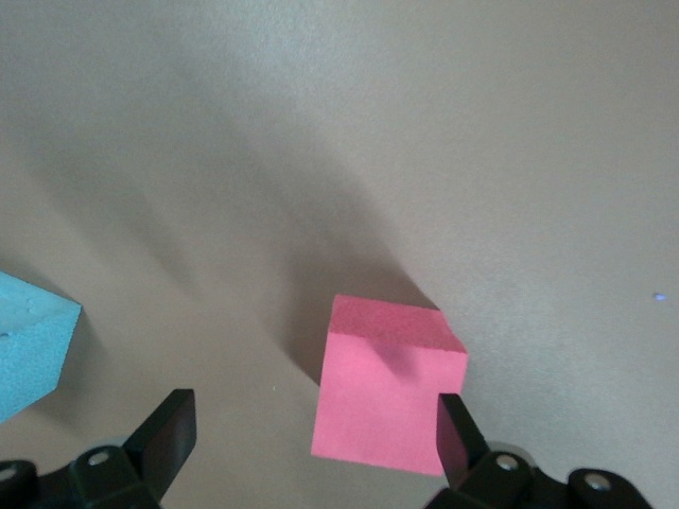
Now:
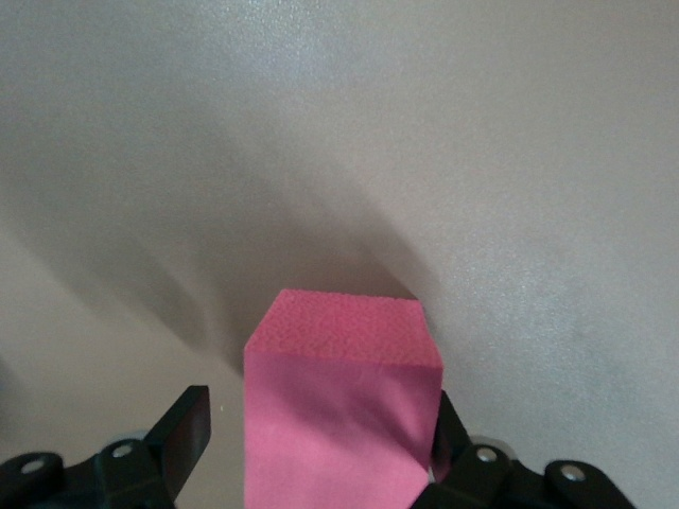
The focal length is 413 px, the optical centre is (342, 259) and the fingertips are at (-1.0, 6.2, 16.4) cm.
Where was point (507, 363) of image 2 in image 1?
[504, 364]
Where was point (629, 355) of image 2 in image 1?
[598, 364]
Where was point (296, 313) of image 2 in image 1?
[354, 312]
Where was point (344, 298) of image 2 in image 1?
[385, 304]
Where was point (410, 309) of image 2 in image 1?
[435, 316]
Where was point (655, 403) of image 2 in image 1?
[616, 403]
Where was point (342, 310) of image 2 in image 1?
[386, 312]
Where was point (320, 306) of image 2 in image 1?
[370, 309]
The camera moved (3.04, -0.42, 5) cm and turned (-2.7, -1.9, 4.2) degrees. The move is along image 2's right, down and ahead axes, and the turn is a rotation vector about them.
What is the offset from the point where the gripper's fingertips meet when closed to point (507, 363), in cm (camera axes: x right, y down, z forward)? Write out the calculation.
Match in image 1: (504, 364)
Lens distortion: small
Corrected for the turn = (504, 364) rotated by (2.7, 1.9, -4.2) degrees = (525, 332)
Disparity in y = 332 - 363 = -31 px
Pixels from centre = 332 - 259 = 73 px
Depth = (focal length × move down - pixels from centre × move ahead) / disparity = (413 × (-0.42) - 73 × 5) / (-31) = (-173.46 - 365) / (-31) = -538.46 / (-31) = 17.4 cm
Right of the camera = (x - centre x) × depth / focal length = (507 - 342) × 17.4 / 413 = 7.0 cm
Down from the camera = (y - centre y) × depth / focal length = (363 - 259) × 17.4 / 413 = 4.4 cm
From the fingertips = (right, down, depth) - fingertips = (7.0, 4.4, 17.4) - (-1.0, 6.2, 16.4) = (8.0, -1.8, 1.0) cm
Between the fingers? no
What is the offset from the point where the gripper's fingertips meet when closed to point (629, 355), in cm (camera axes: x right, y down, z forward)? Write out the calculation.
Match in image 1: (598, 364)
Lens distortion: small
Corrected for the turn = (598, 364) rotated by (2.7, 1.9, -4.2) degrees = (621, 326)
Disparity in y = 326 - 355 = -29 px
Pixels from centre = 326 - 259 = 67 px
Depth = (focal length × move down - pixels from centre × move ahead) / disparity = (413 × (-0.42) - 67 × 5) / (-29) = (-173.46 - 335) / (-29) = -508.46 / (-29) = 17.5 cm
Right of the camera ≈ 12.3 cm
Down from the camera ≈ 4.2 cm
From the fingertips = (right, down, depth) - fingertips = (12.3, 4.2, 17.5) - (-1.0, 6.2, 16.4) = (13.3, -2.0, 1.1) cm
Between the fingers? no
